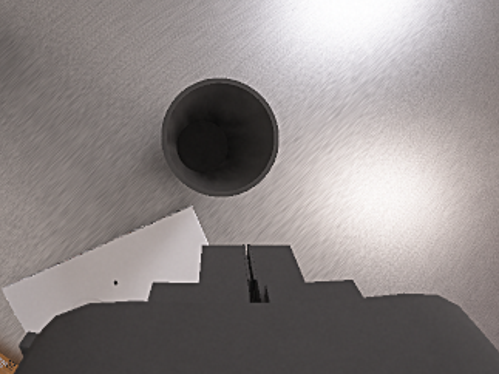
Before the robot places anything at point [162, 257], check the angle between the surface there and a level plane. 0 deg
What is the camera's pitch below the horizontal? 74 deg
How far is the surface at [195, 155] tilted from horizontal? 0 deg
